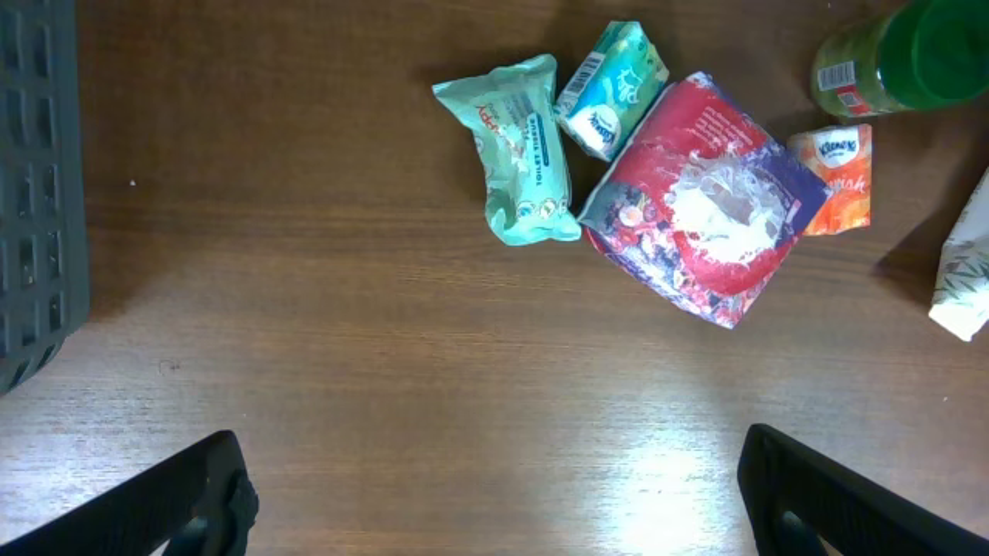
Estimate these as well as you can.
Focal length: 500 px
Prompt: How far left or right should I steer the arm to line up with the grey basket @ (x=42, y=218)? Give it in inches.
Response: left by 10.0 in

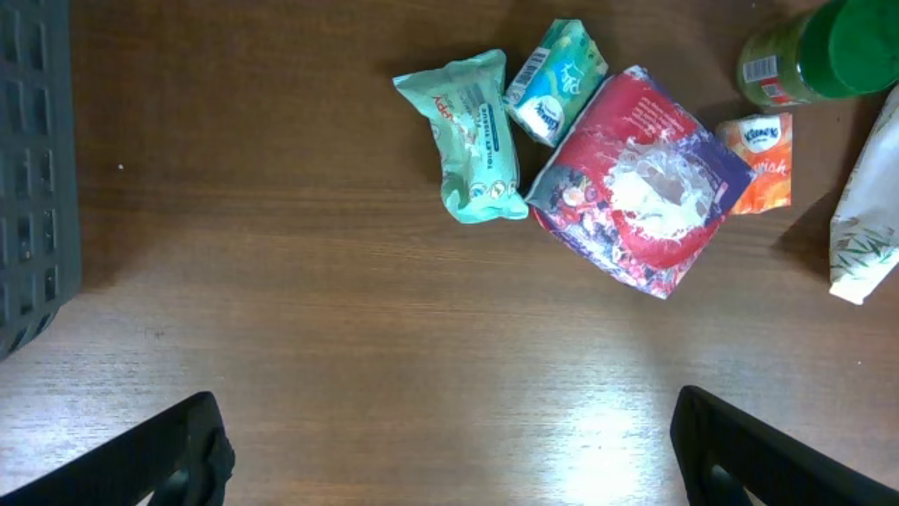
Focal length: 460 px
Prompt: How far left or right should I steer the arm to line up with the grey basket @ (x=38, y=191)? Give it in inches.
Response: left by 10.0 in

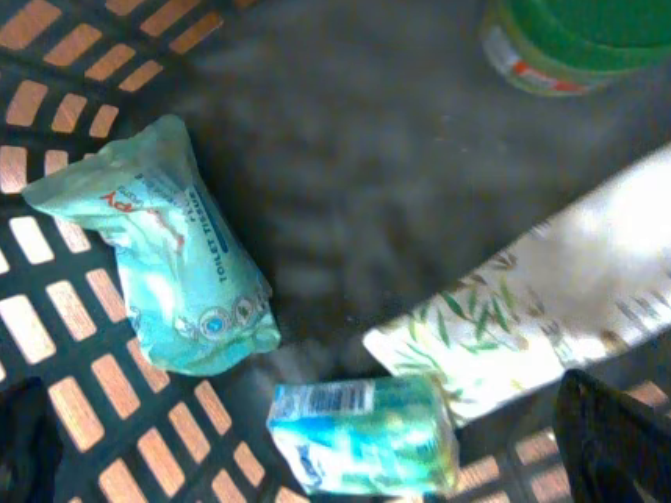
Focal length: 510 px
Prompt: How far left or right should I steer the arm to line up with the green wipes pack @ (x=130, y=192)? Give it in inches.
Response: left by 2.9 in

